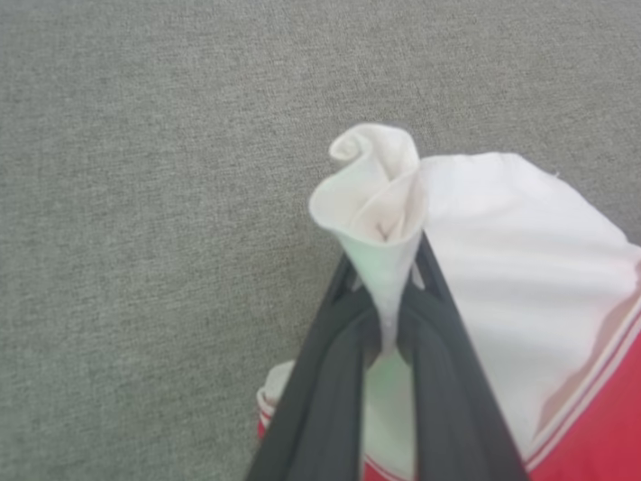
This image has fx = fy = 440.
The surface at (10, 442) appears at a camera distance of 0.177 m.
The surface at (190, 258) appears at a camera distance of 0.198 m.
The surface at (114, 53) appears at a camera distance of 0.237 m.
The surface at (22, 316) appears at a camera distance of 0.190 m.
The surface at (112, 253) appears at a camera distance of 0.198 m.
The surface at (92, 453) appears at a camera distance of 0.176 m.
